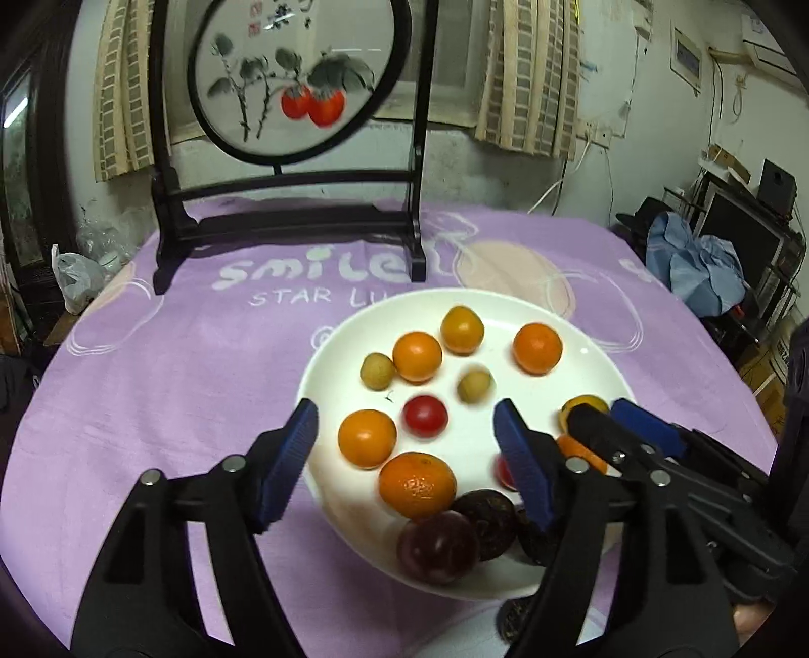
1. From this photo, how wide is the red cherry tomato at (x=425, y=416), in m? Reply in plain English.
The span of the red cherry tomato at (x=425, y=416) from edge to edge is 0.028 meters.
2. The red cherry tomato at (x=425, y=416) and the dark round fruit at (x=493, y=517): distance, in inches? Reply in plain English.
A straight line from the red cherry tomato at (x=425, y=416) to the dark round fruit at (x=493, y=517) would be 3.0 inches long.
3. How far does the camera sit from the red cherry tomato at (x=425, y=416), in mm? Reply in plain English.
The red cherry tomato at (x=425, y=416) has a depth from the camera of 190 millimeters.
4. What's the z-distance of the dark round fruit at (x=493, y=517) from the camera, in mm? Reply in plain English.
The distance between the lens and the dark round fruit at (x=493, y=517) is 138 millimeters.
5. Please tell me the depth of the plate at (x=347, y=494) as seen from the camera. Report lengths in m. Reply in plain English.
Looking through the camera, the plate at (x=347, y=494) is about 0.161 meters away.
